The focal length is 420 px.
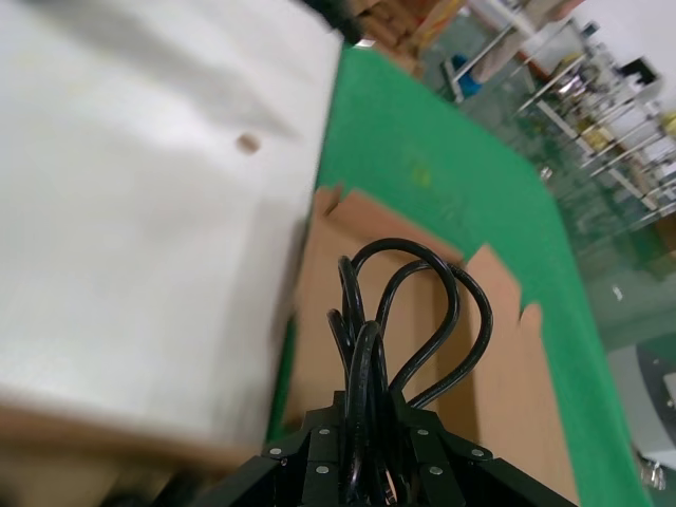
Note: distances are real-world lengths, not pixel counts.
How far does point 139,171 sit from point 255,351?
0.197 metres

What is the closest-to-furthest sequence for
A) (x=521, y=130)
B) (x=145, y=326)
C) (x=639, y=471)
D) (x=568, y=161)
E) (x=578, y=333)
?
1. (x=145, y=326)
2. (x=639, y=471)
3. (x=578, y=333)
4. (x=521, y=130)
5. (x=568, y=161)

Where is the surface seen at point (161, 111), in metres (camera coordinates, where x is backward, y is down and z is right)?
(-0.430, -0.151, -0.187)

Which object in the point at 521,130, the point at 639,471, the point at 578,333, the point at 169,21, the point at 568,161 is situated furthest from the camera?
the point at 568,161

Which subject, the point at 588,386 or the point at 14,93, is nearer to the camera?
the point at 14,93

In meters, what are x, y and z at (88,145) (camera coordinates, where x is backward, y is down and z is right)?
(-0.365, -0.099, -0.224)

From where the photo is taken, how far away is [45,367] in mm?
270

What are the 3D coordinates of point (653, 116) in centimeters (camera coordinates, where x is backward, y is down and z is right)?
(-373.0, -127.1, 285.4)

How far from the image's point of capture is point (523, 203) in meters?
0.843

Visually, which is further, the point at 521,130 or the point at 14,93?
the point at 521,130

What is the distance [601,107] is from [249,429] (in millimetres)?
4715

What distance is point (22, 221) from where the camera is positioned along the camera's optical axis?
306 millimetres

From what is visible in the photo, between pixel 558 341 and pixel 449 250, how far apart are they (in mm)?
298

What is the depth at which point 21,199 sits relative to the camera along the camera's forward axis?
31.3 centimetres

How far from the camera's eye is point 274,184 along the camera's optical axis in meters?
0.471

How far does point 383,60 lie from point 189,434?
2.427 feet

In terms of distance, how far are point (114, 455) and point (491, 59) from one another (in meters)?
3.397

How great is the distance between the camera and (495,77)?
4006 millimetres

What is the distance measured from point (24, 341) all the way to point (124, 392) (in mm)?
71

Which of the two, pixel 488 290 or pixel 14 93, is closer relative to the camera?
pixel 14 93

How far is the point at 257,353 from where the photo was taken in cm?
35.6

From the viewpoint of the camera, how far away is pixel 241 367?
0.343 m

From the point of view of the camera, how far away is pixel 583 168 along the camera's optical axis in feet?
13.589
